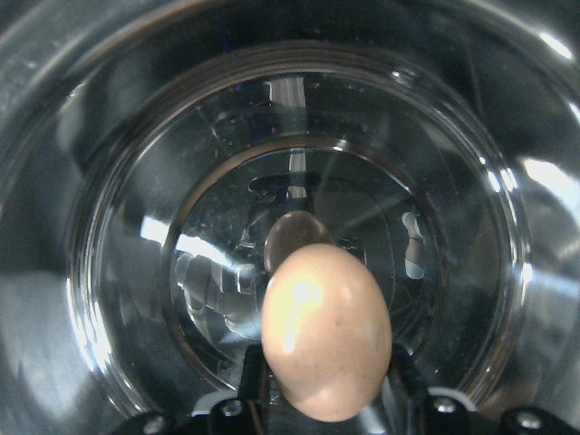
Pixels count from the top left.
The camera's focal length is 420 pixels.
Question: Now determine: the point at column 343, row 75 or the point at column 239, row 373, which is farther from the camera?
[A] the point at column 343, row 75
[B] the point at column 239, row 373
Answer: B

Question: What is the distance between the camera and the point at column 221, row 139?
[A] 80 mm
[B] 172 mm
[C] 805 mm
[D] 372 mm
Answer: B

Question: How far from the camera would you say the point at column 495, row 46 is?
[A] 242 mm
[B] 141 mm
Answer: B

Question: Depth to the point at column 144, row 200, please.
[A] 1794 mm
[B] 169 mm
[C] 371 mm
[D] 816 mm
Answer: B

Question: how far away is the point at column 323, row 147 from the camera in this shot
[A] 184 mm
[B] 75 mm
[C] 117 mm
Answer: A

Question: What's the range from the camera to the point at column 159, row 248?
[A] 179 mm
[B] 106 mm
[C] 63 mm
Answer: A

Question: Let me check the distance from the point at column 495, row 46 to the point at column 239, row 373.
[A] 39 mm
[B] 82 mm
[C] 355 mm
[D] 170 mm
Answer: D

